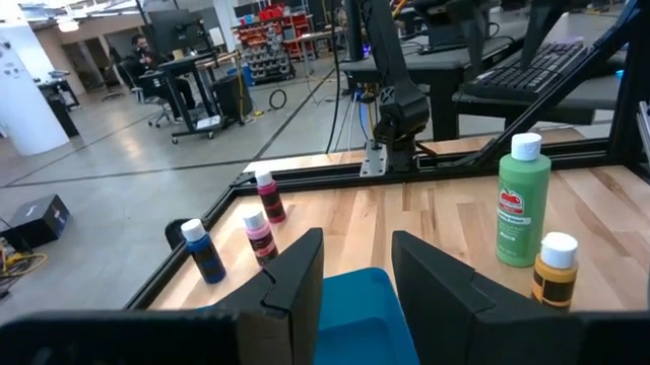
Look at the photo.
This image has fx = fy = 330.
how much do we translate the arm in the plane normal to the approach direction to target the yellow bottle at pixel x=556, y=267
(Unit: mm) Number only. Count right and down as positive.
(196, 115)
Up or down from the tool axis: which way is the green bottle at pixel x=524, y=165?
down
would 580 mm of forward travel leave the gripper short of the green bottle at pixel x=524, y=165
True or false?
False
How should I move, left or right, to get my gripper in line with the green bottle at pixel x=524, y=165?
right
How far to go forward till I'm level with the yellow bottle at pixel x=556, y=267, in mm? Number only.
157
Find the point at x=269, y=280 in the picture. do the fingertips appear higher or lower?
Higher
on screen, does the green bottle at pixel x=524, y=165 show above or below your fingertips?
Above
